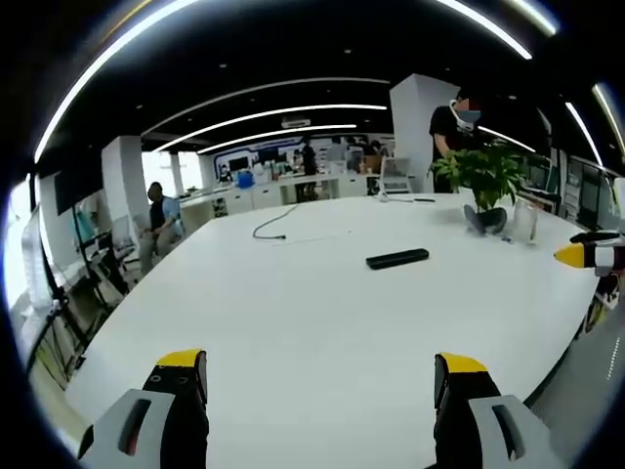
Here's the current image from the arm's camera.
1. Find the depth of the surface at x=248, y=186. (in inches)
117.3 inches
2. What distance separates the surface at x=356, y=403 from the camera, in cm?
17.3 centimeters
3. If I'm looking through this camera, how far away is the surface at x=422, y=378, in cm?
18.5 centimeters
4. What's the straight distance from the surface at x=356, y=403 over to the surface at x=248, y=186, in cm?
327.6 centimeters
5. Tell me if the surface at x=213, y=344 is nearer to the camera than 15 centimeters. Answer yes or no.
No
